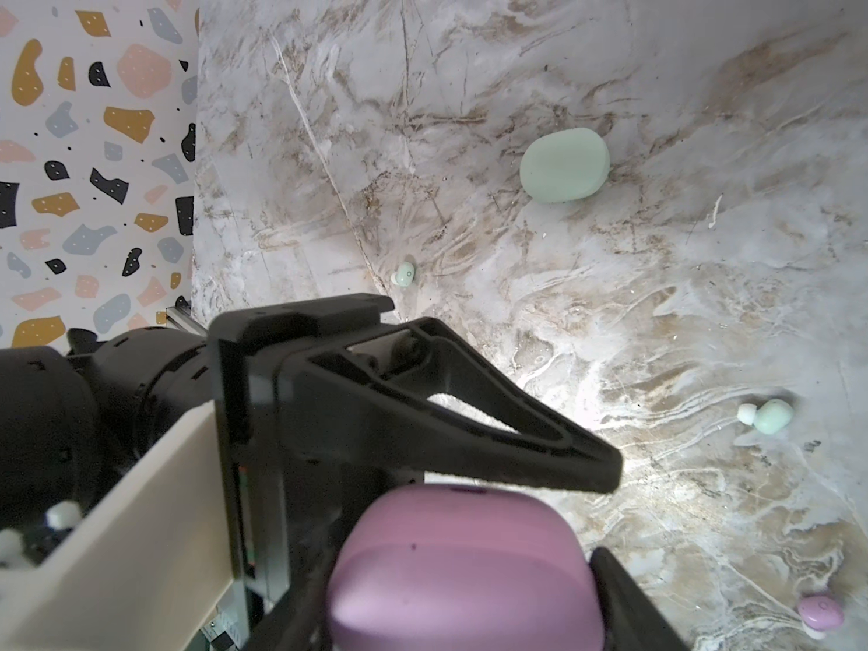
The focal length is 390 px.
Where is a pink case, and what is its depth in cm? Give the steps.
Location: (466, 608)
Opposite edges: (327, 592), (595, 592)
Apparent size = 595 - 327 = 268 px
Actual size ≈ 5.6 cm
Depth = focal length × actual size / apparent size = 390 × 5.6 / 268 = 8.1 cm
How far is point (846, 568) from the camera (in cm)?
23.7
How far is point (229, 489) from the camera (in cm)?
10.8
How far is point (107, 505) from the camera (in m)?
0.076
